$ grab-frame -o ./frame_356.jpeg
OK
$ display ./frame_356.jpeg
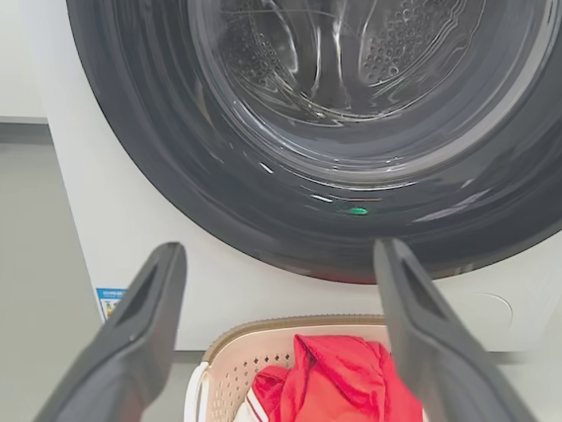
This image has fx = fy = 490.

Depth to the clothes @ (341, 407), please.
17.2 inches.
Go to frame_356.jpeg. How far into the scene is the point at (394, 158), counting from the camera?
18.2 inches.
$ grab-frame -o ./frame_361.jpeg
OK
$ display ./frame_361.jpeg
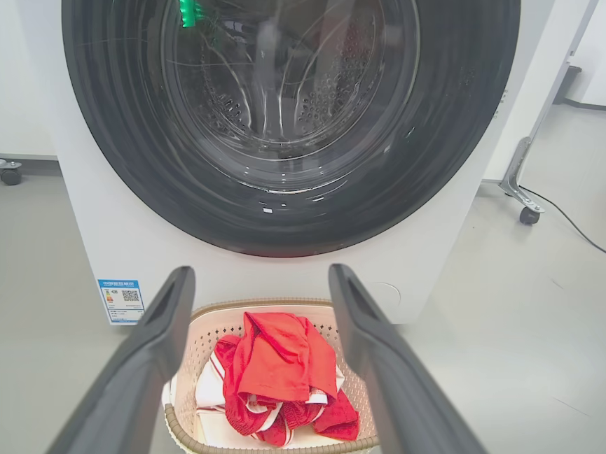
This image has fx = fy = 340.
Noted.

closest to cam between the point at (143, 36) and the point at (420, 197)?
The point at (143, 36).
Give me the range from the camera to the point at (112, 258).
18.4 inches.
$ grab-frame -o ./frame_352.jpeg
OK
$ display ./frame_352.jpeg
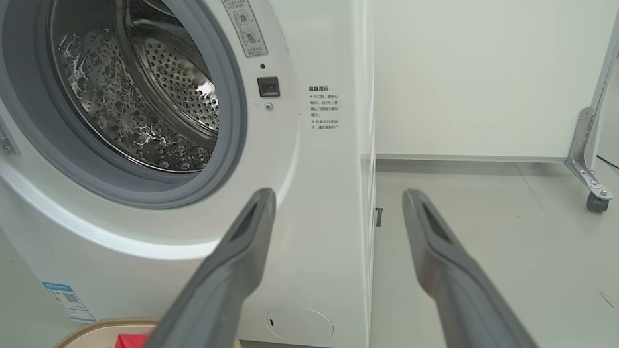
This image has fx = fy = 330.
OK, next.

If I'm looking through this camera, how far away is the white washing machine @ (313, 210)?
14.3 inches.
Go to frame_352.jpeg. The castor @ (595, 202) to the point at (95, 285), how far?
40.8 inches.
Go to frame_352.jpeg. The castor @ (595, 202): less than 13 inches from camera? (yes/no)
No.
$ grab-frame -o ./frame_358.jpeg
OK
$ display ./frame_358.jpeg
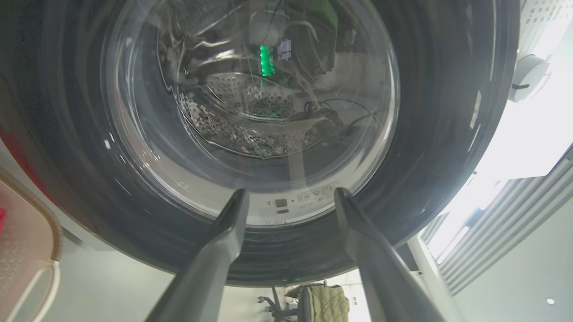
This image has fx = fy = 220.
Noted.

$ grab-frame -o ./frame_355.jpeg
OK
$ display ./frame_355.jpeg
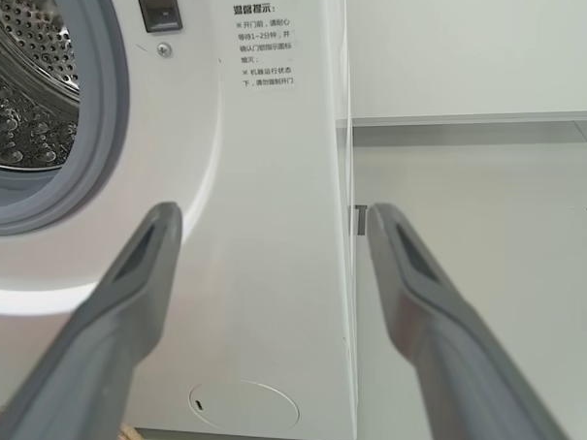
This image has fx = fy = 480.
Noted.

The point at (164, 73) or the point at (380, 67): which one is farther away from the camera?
The point at (380, 67).
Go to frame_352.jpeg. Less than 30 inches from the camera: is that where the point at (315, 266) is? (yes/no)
Yes.
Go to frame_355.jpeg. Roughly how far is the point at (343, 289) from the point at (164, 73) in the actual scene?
7.3 inches.
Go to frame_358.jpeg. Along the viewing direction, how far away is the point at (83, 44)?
6.4 inches.
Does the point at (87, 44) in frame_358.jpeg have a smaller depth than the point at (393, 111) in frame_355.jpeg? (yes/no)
Yes.
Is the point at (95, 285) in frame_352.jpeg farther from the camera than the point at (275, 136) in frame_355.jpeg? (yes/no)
Yes.
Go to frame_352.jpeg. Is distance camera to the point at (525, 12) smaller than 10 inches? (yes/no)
No.
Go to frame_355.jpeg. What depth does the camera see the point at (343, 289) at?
13.2 inches.
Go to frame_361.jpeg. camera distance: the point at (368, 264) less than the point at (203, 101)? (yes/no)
No.
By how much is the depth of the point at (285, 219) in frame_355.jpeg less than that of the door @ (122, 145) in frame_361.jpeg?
2.2 inches.
